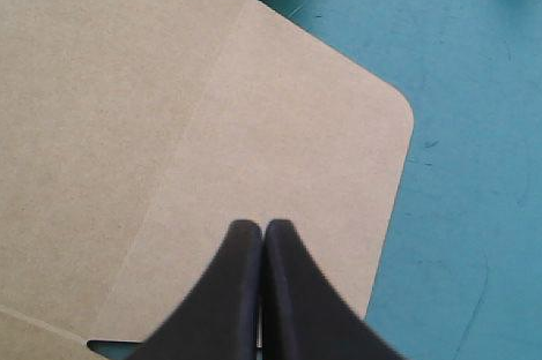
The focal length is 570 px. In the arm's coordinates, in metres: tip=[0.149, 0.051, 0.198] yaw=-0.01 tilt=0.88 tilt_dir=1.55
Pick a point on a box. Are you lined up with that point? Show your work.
Box: pixel (60, 91)
Where the gripper would land if lowered vertically: (249, 342)
Gap right in the picture ≈ -0.093 m
Gap up in the picture ≈ 0.112 m
Picture right, in the arm's axes = (cos(yaw), sin(yaw)) = (cos(-0.01), sin(-0.01)) = (1.000, -0.010)
Picture up, in the arm's axes = (-sin(yaw), cos(yaw)) = (0.010, 1.000)
Move = gap right × picture right + gap up × picture up = -0.093 × (1.000, -0.010) + 0.112 × (0.010, 1.000) = (-0.092, 0.113) m
Target = tip + move = (0.149, 0.051) + (-0.092, 0.113) = (0.057, 0.164) m
Length of the move = √((-0.092)² + 0.113²) = 0.146 m
Lined up (within 0.02 m)? 0.146 ≥ 0.02, so no
